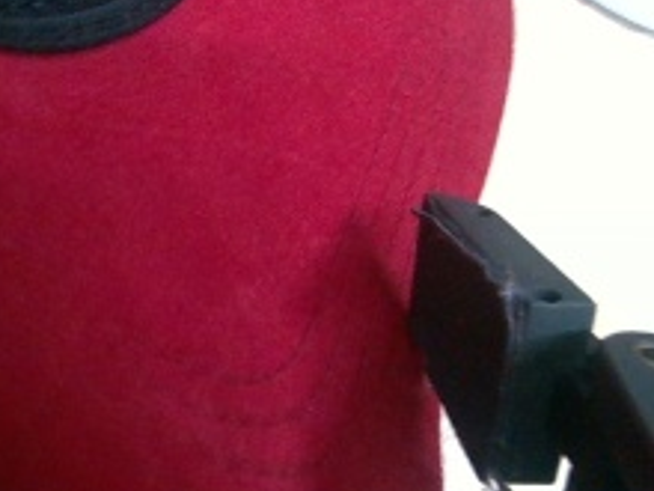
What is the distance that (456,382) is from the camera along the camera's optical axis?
83mm

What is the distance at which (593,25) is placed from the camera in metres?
0.19

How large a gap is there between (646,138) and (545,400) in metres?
0.13

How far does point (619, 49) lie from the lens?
187 mm

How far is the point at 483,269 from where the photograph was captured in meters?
0.08

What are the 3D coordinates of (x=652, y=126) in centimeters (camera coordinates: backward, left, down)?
(-18.0, -8.4, -3.1)

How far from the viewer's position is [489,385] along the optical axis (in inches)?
2.98

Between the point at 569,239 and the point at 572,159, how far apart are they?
2.2 cm

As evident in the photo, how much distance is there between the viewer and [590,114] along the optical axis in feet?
0.56

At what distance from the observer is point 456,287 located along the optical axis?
0.08 meters

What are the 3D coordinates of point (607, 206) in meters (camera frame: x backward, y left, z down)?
(-0.161, -0.065, -0.009)

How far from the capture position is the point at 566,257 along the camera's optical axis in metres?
0.15

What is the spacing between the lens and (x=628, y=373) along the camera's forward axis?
0.07 meters

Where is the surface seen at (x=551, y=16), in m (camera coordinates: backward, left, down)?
(-0.180, -0.059, -0.061)
